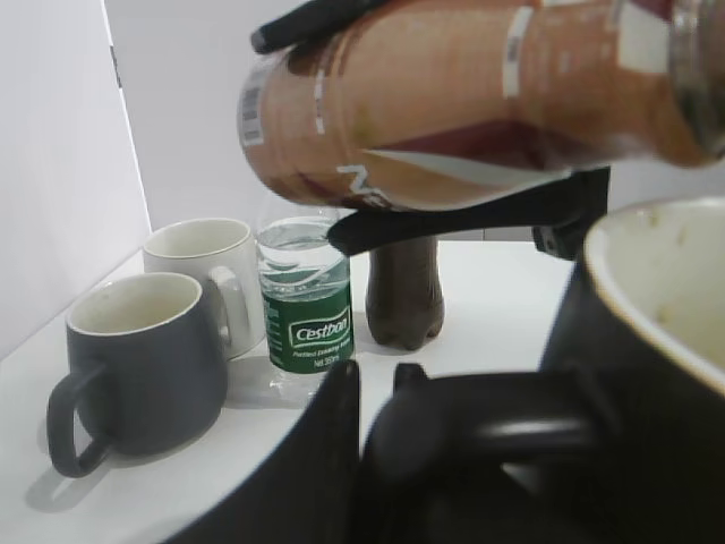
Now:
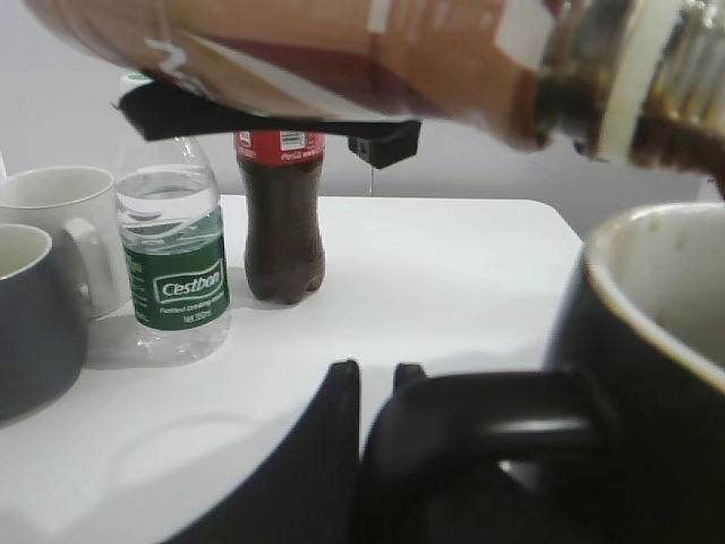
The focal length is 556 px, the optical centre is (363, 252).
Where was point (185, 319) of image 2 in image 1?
[315, 363]
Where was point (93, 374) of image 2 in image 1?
[231, 413]
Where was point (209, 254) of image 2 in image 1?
[338, 301]
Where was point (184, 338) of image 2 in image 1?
[312, 380]
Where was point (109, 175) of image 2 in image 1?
[245, 226]
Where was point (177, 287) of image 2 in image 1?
[309, 332]
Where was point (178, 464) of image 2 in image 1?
hidden
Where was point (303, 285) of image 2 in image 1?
[422, 331]
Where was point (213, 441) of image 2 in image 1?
hidden
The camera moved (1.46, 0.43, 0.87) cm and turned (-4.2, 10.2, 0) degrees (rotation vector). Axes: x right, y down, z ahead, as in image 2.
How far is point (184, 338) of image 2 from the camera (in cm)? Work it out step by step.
Match in image 1: (312, 380)
Lens distortion: small
With the camera's turn undone = (312, 380) rotated by (4.2, -10.2, 0) degrees = (211, 341)
Disparity in x = 211 - 184 = 27 px
Pixels from centre = 211 - 363 = -152 px
Depth = (focal length * move right - pixels from centre * move ahead) / disparity = (556 * 1.46 - (-152) * 0.87) / 27 = (811.76 - (-132.24)) / 27 = 944 / 27 = 35.0 cm
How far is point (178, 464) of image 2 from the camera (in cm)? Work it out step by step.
Match in image 1: hidden, so can't triangulate
Estimated depth: about 28.9 cm
